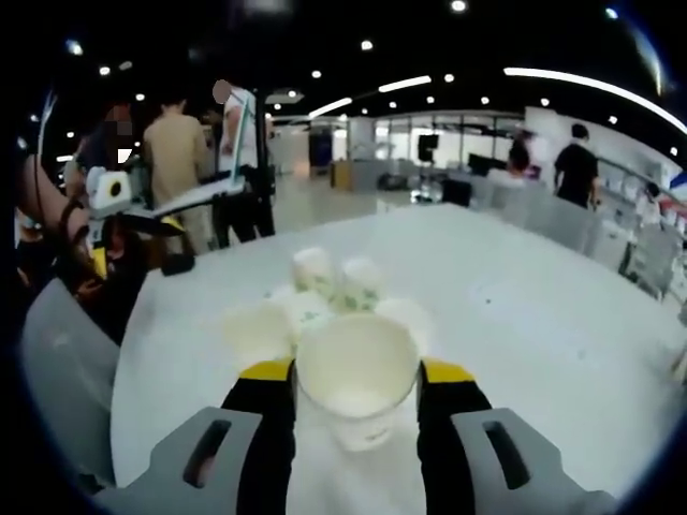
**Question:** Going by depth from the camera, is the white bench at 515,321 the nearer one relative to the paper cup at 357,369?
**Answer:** No.

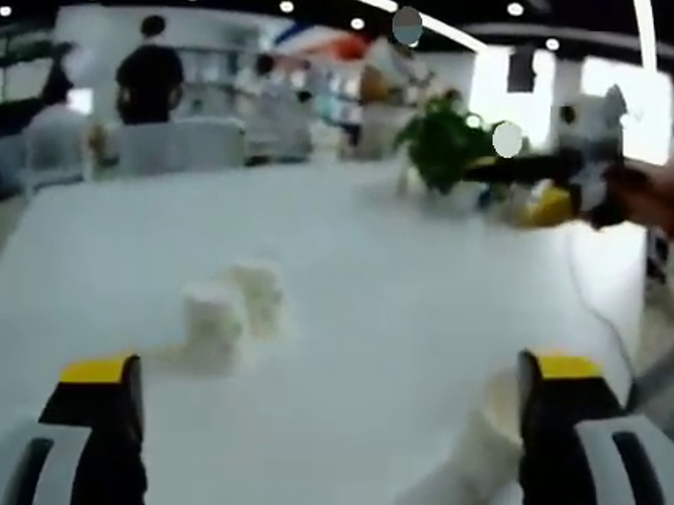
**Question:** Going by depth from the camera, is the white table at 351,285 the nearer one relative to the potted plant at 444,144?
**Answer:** Yes.

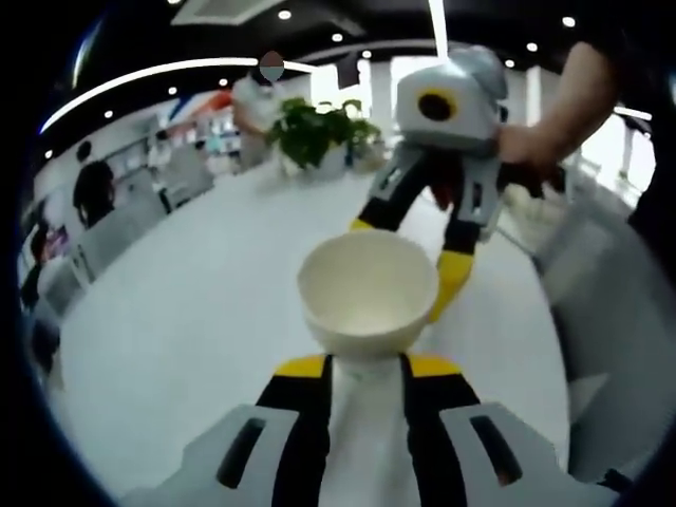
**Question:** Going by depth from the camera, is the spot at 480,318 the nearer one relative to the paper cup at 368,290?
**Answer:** No.

